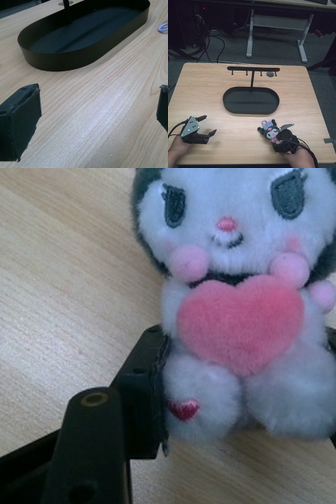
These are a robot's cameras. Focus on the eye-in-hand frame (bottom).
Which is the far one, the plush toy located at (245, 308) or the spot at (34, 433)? I'd go with the spot at (34, 433).
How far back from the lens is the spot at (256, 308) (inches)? That's 2.4 inches.
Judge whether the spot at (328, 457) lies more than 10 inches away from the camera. No
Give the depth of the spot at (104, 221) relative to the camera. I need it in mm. 133 millimetres.
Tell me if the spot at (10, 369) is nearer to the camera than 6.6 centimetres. No
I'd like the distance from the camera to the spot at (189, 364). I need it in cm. 6.9 centimetres from the camera.
